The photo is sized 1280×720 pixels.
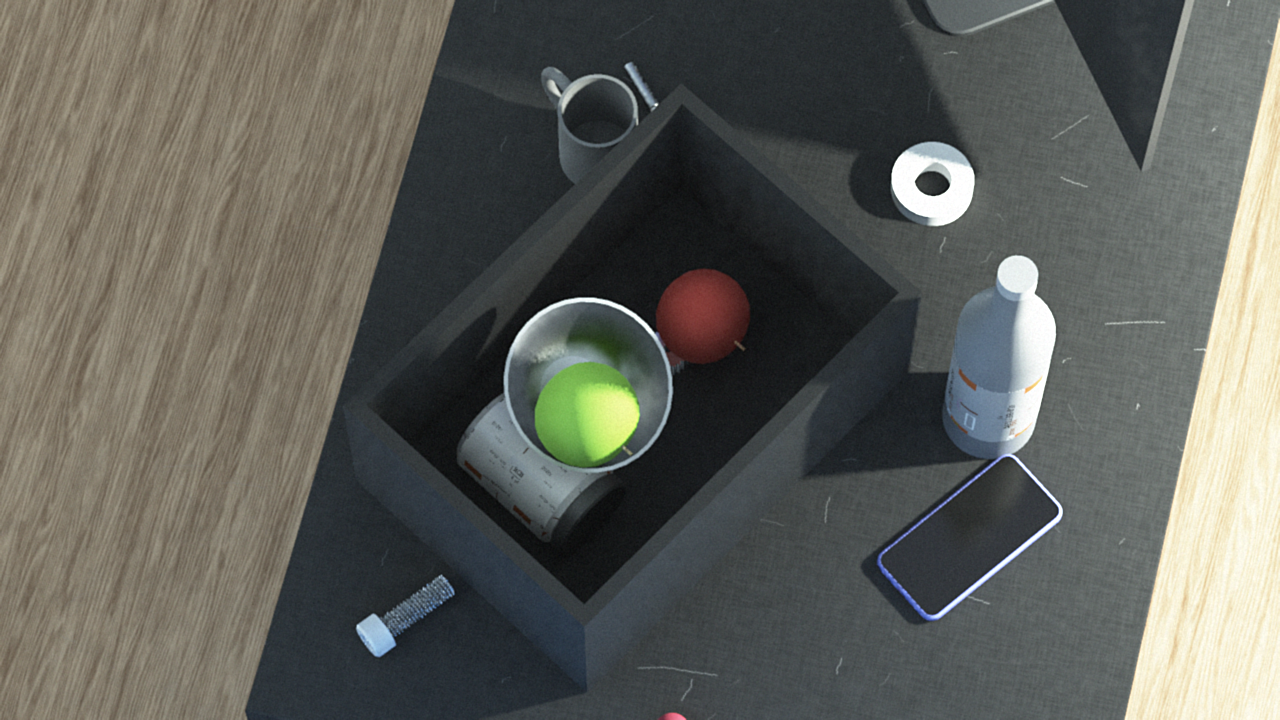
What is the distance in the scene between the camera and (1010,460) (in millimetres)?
3606

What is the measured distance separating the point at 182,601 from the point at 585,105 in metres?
0.83

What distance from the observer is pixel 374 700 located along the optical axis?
3541 millimetres

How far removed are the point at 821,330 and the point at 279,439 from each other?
0.84m

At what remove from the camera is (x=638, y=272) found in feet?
12.04

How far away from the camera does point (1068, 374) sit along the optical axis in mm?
3642

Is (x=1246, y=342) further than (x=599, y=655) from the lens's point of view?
Yes

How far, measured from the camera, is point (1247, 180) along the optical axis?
442.2 cm

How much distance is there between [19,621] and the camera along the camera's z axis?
4.26 m

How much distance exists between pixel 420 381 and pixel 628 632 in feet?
0.84

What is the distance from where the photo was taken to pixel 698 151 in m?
3.60

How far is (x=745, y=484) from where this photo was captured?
11.387 ft

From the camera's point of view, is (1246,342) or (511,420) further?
(1246,342)

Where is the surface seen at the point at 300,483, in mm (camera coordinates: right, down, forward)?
(-328, 119, 4307)

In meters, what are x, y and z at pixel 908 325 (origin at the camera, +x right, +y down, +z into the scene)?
(0.212, -0.027, 3.527)

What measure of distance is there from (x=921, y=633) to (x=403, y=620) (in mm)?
414

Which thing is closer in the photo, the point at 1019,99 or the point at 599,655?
the point at 599,655

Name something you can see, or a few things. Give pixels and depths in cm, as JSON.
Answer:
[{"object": "phone", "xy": [969, 537], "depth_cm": 358.2}, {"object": "jar", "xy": [537, 482], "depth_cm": 352.3}]
